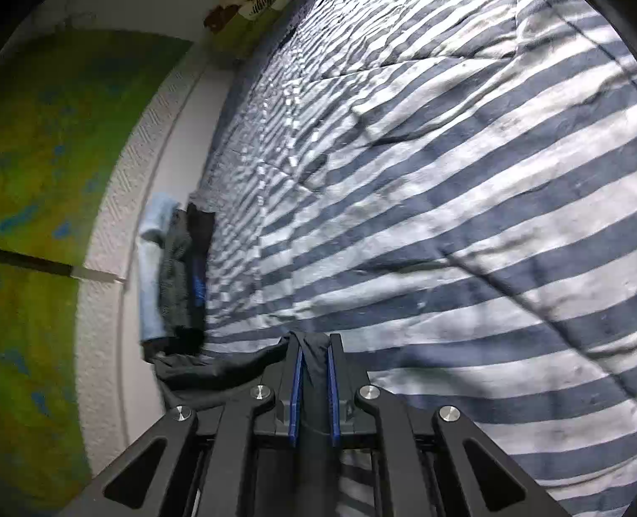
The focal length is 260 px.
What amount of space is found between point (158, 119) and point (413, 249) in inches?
49.54

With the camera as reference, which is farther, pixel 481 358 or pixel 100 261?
pixel 100 261

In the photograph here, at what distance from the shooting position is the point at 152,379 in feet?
2.193

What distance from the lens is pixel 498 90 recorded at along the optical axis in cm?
7.0

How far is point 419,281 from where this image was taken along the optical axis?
9.8cm

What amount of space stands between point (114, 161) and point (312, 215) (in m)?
1.024

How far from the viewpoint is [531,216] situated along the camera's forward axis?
63 mm

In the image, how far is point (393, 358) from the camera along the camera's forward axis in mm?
101

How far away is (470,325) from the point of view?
77mm

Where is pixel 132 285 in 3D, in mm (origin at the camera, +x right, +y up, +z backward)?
(-629, -83, -708)

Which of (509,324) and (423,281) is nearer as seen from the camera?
(509,324)

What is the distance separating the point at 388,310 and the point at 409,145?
0.258 feet

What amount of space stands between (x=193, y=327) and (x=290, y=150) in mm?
309

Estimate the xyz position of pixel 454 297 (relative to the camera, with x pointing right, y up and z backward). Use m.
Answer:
(0.050, -0.014, -0.084)

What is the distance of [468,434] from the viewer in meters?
0.050

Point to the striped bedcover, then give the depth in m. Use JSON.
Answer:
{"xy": [460, 194], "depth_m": 0.087}

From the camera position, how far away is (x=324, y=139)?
0.173 meters

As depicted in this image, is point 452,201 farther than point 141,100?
No
